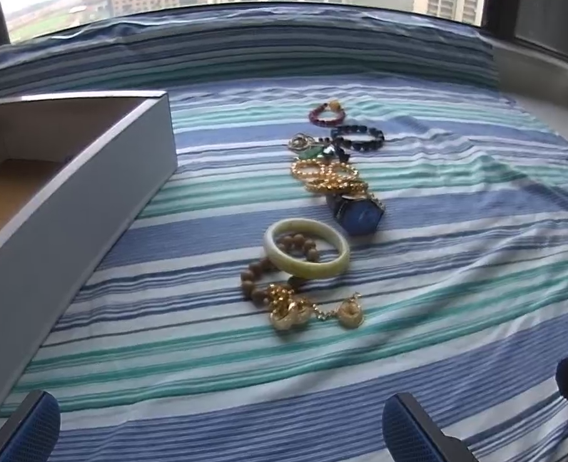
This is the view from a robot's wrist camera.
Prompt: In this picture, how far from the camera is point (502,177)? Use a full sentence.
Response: The distance from the camera to point (502,177) is 494 millimetres.

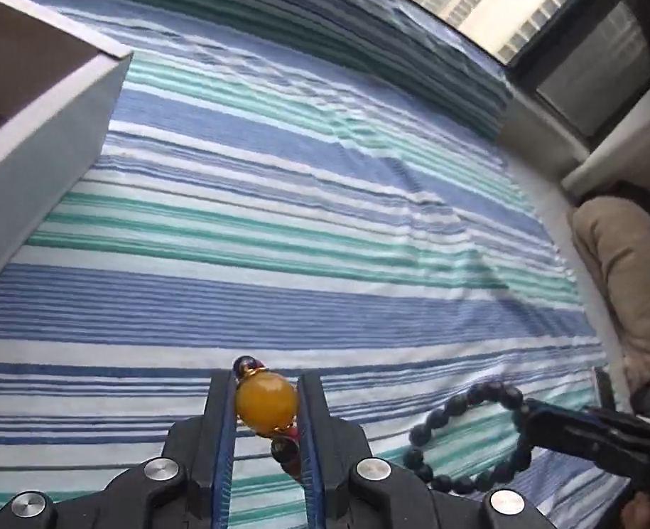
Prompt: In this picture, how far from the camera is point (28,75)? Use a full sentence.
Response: The distance from the camera to point (28,75) is 236 millimetres.

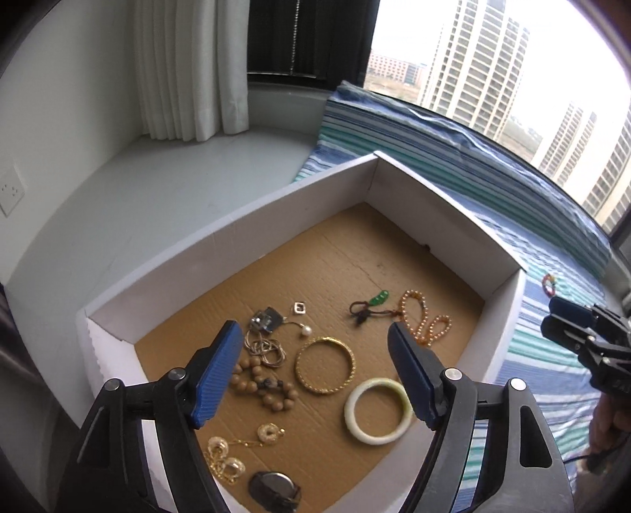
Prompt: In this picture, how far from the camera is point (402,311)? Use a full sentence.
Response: The distance from the camera to point (402,311) is 303 millimetres.

